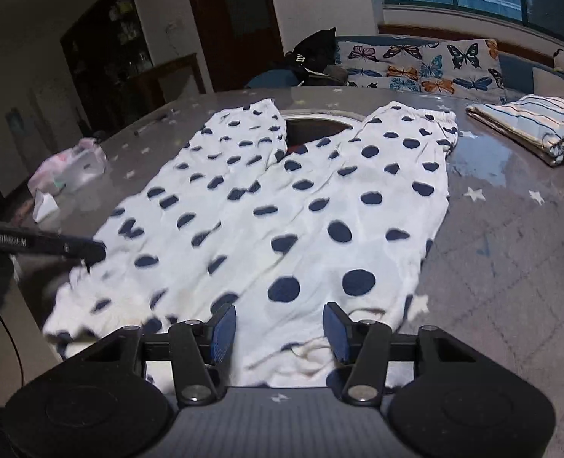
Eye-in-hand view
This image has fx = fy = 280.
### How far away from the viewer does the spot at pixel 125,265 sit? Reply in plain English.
The spot at pixel 125,265 lies at roughly 221 millimetres from the camera.

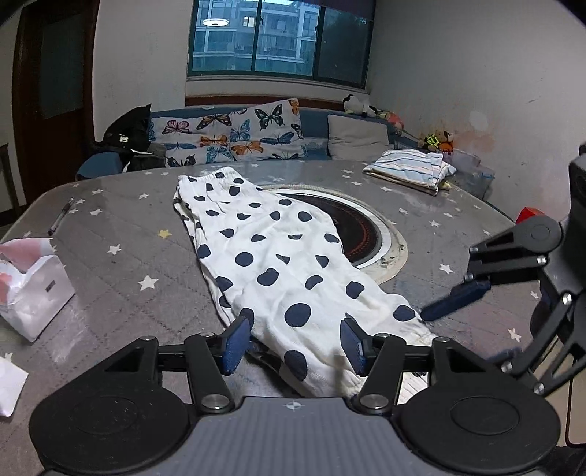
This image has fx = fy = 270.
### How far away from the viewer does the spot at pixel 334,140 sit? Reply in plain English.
The spot at pixel 334,140 lies at roughly 2112 millimetres from the camera.

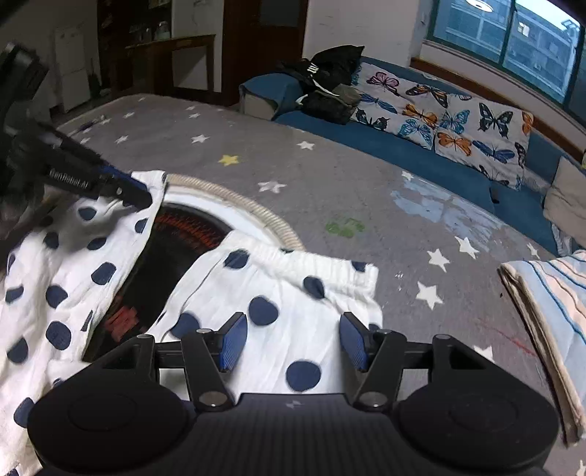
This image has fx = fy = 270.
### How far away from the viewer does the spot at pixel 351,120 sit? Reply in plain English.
The spot at pixel 351,120 lies at roughly 1343 millimetres from the camera.

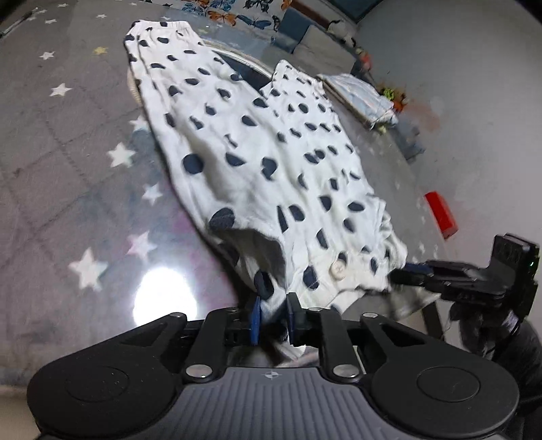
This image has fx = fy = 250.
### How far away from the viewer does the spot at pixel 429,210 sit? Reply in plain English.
The spot at pixel 429,210 lies at roughly 622 millimetres from the camera.

